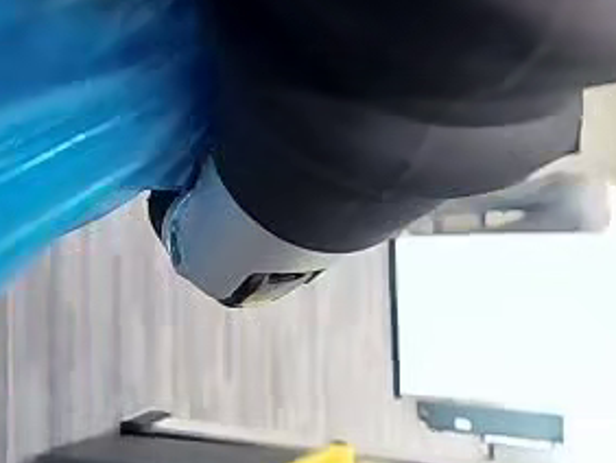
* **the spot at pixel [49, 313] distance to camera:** 42.6 inches
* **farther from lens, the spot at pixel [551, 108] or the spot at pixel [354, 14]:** the spot at pixel [551, 108]
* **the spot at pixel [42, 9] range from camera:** 3.4 inches
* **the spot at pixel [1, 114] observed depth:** 3.5 inches
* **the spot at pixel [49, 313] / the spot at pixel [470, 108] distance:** 43.0 inches
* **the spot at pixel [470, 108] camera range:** 4.1 inches
